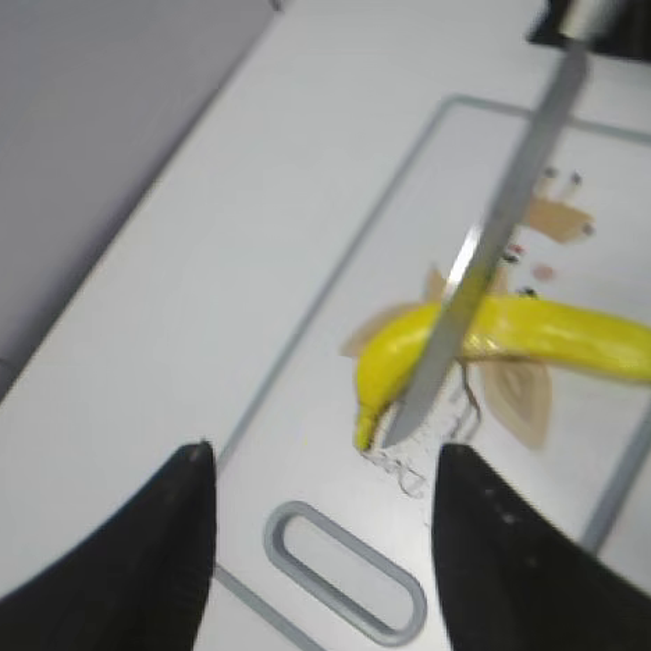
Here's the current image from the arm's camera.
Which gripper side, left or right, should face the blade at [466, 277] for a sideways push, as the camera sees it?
Right.

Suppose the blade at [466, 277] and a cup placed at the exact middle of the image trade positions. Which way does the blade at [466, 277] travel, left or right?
Left.

